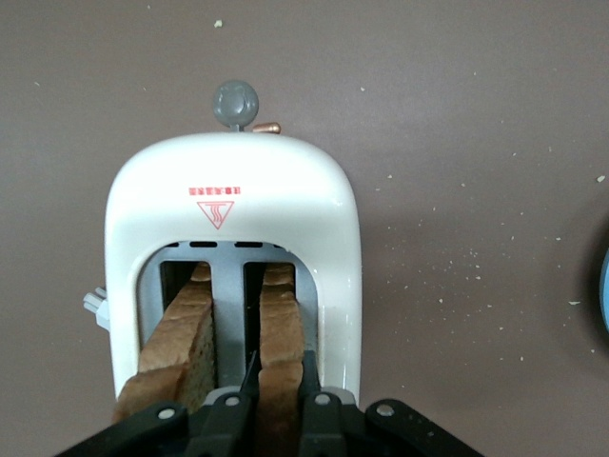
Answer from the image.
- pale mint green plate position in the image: Pale mint green plate not visible
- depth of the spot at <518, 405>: 13.7 inches
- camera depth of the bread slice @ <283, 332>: 6.0 inches
